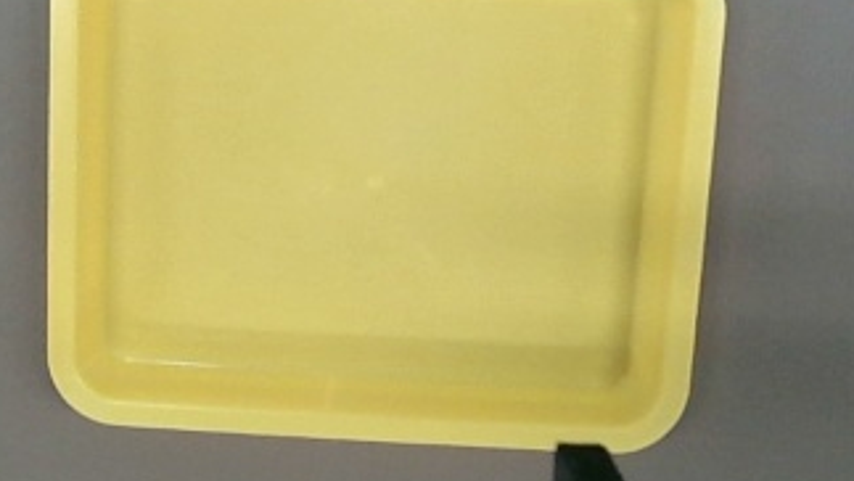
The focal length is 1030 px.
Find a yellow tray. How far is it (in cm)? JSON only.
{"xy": [382, 173], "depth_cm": 54.4}
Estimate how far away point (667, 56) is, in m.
0.52
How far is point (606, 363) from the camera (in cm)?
55.4
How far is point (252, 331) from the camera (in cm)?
55.9
